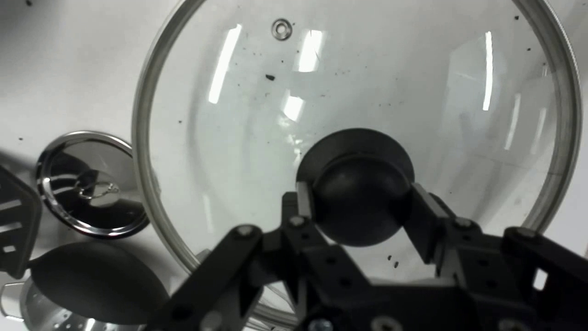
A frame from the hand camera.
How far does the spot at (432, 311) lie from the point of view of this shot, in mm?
around 88 millimetres

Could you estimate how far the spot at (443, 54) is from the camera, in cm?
around 25.2 centimetres

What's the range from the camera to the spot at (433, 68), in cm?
around 25.5 centimetres

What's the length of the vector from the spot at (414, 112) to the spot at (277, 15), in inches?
around 5.1 inches

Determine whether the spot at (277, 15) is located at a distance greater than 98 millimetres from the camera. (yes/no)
yes

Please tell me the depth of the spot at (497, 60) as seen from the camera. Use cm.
around 25.3 centimetres

